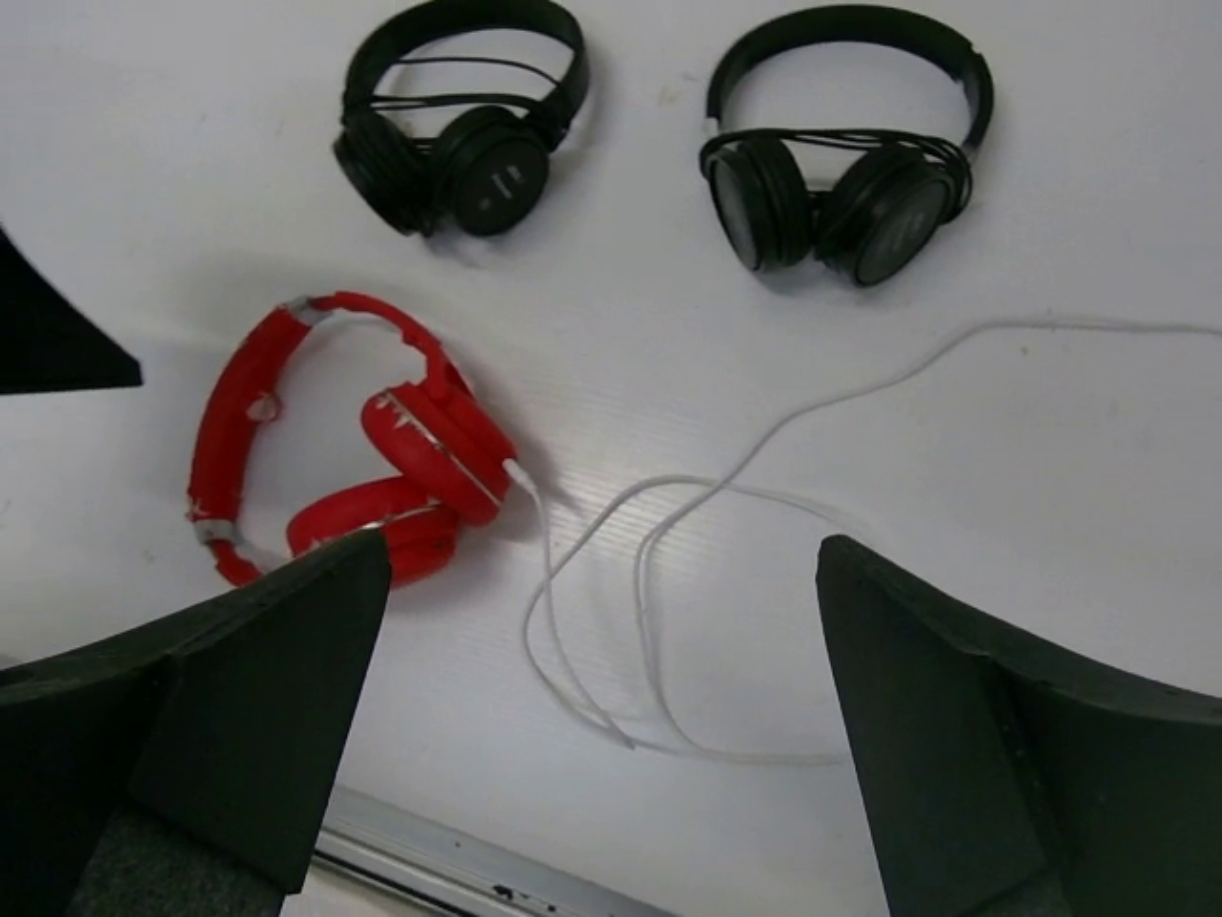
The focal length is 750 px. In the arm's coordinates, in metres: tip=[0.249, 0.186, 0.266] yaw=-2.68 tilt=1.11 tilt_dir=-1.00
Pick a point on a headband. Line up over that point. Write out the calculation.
Headband: pixel (902, 29)
Spot straight below the gripper: (724, 597)
Gap right in the picture ≈ 0.108 m
Gap up in the picture ≈ 0.312 m
Picture right, in the arm's axes = (cos(yaw), sin(yaw)) = (cos(-2.68), sin(-2.68)) = (-0.895, -0.445)
Picture up, in the arm's axes = (-sin(yaw), cos(yaw)) = (0.445, -0.895)
Move = gap right × picture right + gap up × picture up = 0.108 × (-0.895, -0.445) + 0.312 × (0.445, -0.895) = (0.042, -0.327) m
Goal = tip + move = (0.249, 0.186) + (0.042, -0.327) = (0.291, -0.141) m
Length of the move = √(0.042² + (-0.327)²) = 0.330 m
Lined up before the move (within 0.02 m)? 0.330 ≥ 0.02, so no
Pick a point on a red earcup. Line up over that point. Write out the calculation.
Red earcup: pixel (417, 526)
Spot straight below the gripper: (724, 597)
Gap right in the picture ≈ -0.142 m
Gap up in the picture ≈ 0.031 m
Picture right, in the arm's axes = (cos(yaw), sin(yaw)) = (cos(-2.68), sin(-2.68)) = (-0.895, -0.445)
Picture up, in the arm's axes = (-sin(yaw), cos(yaw)) = (0.445, -0.895)
Move = gap right × picture right + gap up × picture up = -0.142 × (-0.895, -0.445) + 0.031 × (0.445, -0.895) = (0.141, 0.035) m
Goal = tip + move = (0.249, 0.186) + (0.141, 0.035) = (0.390, 0.221) m
Length of the move = √(0.141² + 0.035²) = 0.145 m
Lined up before the move (within 0.02 m)? 0.145 ≥ 0.02, so no
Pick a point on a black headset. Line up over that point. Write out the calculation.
Black headset: pixel (482, 172)
Spot straight below the gripper: (724, 597)
Gap right in the picture ≈ -0.123 m
Gap up in the picture ≈ 0.227 m
Picture right, in the arm's axes = (cos(yaw), sin(yaw)) = (cos(-2.68), sin(-2.68)) = (-0.895, -0.445)
Picture up, in the arm's axes = (-sin(yaw), cos(yaw)) = (0.445, -0.895)
Move = gap right × picture right + gap up × picture up = -0.123 × (-0.895, -0.445) + 0.227 × (0.445, -0.895) = (0.211, -0.148) m
Goal = tip + move = (0.249, 0.186) + (0.211, -0.148) = (0.460, 0.038) m
Length of the move = √(0.211² + (-0.148)²) = 0.258 m
Lined up before the move (within 0.02 m)? 0.258 ≥ 0.02, so no
